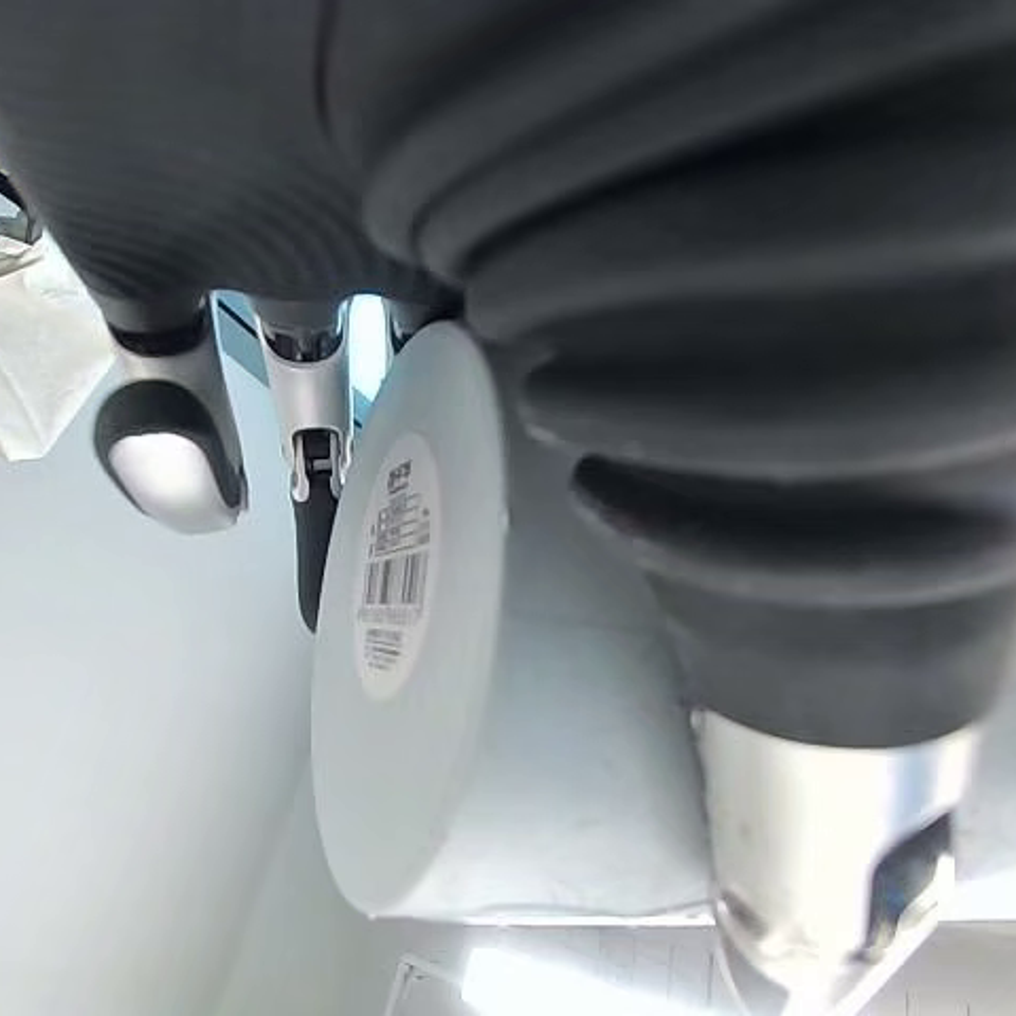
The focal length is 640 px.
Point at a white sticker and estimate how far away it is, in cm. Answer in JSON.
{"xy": [394, 587], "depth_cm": 9.3}
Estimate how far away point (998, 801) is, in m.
0.08
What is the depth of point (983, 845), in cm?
7.8
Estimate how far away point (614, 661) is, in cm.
7.0
